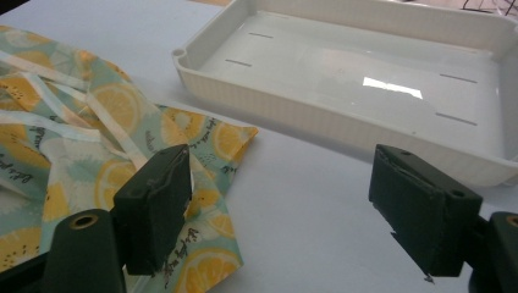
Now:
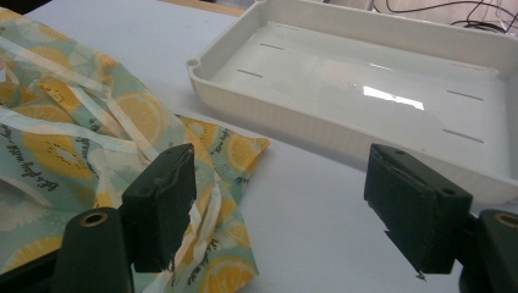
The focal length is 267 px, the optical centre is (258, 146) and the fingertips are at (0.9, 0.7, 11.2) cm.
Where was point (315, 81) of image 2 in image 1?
[307, 69]
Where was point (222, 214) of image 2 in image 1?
[204, 203]
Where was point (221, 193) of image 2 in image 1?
[204, 183]
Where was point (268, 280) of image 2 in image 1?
[255, 269]
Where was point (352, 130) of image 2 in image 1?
[341, 114]
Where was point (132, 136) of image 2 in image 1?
[109, 128]
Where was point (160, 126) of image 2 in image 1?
[137, 116]
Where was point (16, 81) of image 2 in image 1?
out of view
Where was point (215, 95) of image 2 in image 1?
[203, 85]
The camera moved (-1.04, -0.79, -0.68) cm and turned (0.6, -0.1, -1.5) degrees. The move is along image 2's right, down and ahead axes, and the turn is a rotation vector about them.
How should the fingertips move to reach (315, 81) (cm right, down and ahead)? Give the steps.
Match in image 1: (307, 69)
Lens distortion: small
Without the rotation = (307, 69) rotated by (-0.6, 0.1, 1.5) degrees = (309, 73)
Disparity in y = 73 - 81 = -8 px, too small to triangulate
Depth ≈ 31.3 cm
Right of the camera = (x - centre x) × depth / focal length = (315 - 258) × 31.3 / 267 = 6.7 cm
Down from the camera = (y - centre y) × depth / focal length = (81 - 146) × 31.3 / 267 = -7.6 cm
Offset = (right, down, depth) - fingertips = (6.7, -7.6, 31.3) - (0.9, 0.7, 11.2) = (5.8, -8.3, 20.1) cm
Between the fingers? no
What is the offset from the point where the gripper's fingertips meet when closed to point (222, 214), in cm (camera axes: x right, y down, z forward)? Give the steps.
Match in image 1: (204, 203)
Lens distortion: small
Without the rotation = (204, 203) rotated by (-0.6, 0.1, 1.5) degrees = (203, 204)
Disparity in x = 203 - 222 = -19 px
Pixels from centre = 203 - 258 = -55 px
Depth = (focal length × move right - pixels from centre × move ahead) / disparity = (267 × (-1.04) - (-55) × (-0.68)) / (-19) = (-277.68 - 37.4) / (-19) = -315.08 / (-19) = 16.6 cm
Right of the camera = (x - centre x) × depth / focal length = (222 - 258) × 16.6 / 267 = -2.2 cm
Down from the camera = (y - centre y) × depth / focal length = (214 - 146) × 16.6 / 267 = 4.2 cm
Offset = (right, down, depth) - fingertips = (-2.2, 4.2, 16.6) - (0.9, 0.7, 11.2) = (-3.1, 3.5, 5.4) cm
Between the fingers? no
